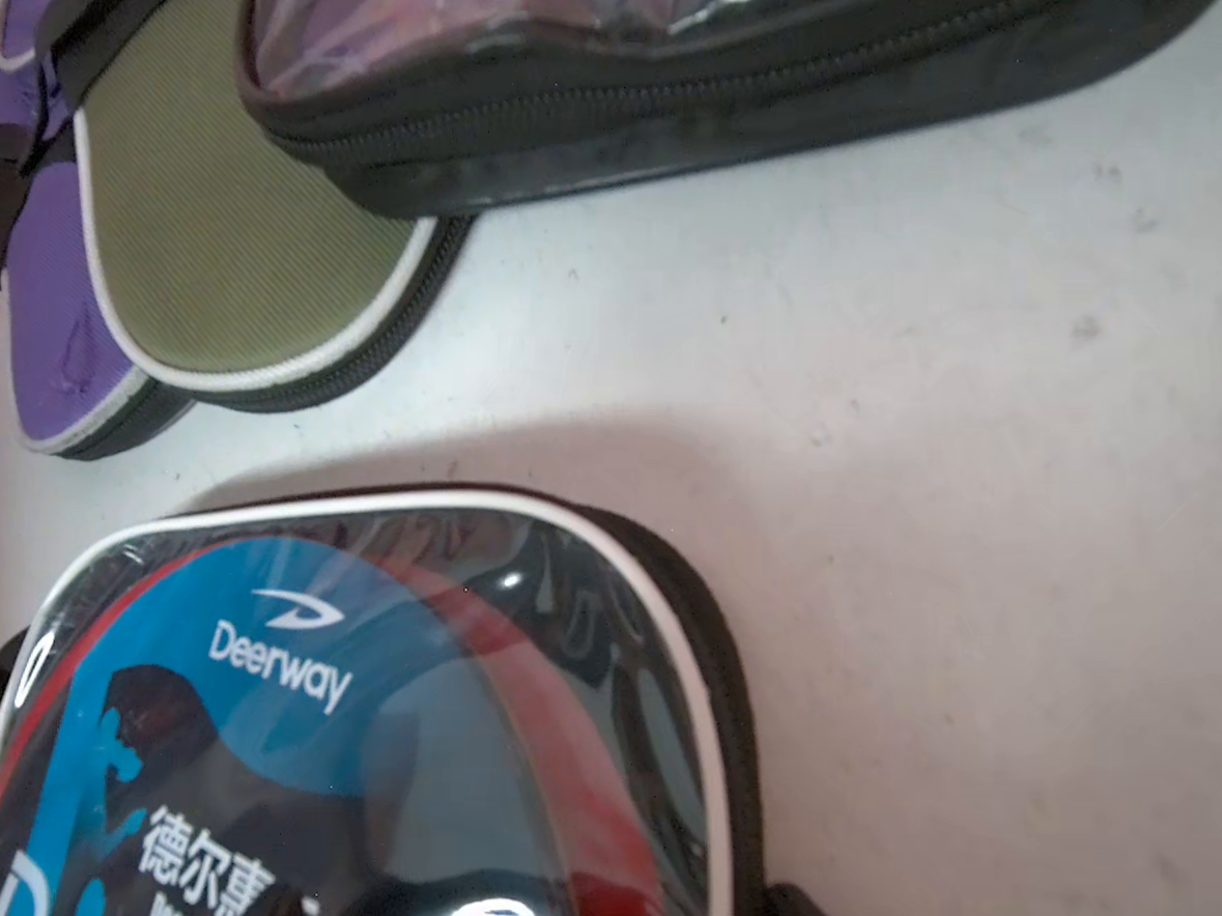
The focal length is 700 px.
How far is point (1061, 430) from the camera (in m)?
0.095
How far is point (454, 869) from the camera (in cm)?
9.2
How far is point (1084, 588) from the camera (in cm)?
9.0
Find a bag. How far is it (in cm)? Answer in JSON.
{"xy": [490, 54], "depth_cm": 10.7}
